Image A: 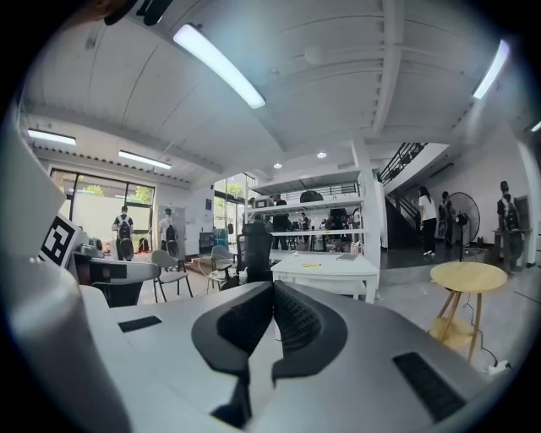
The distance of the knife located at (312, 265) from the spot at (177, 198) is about 4.98 meters.
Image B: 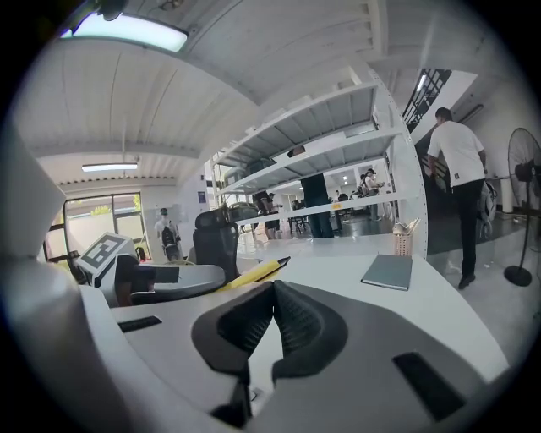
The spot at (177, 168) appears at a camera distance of 3.33 meters.
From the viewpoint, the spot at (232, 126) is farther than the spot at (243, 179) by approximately 0.75 meters.
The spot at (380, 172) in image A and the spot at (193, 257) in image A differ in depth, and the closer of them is the spot at (193, 257) in image A.
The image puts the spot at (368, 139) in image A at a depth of 1.93 meters.
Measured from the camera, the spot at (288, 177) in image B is 1.53 meters away.
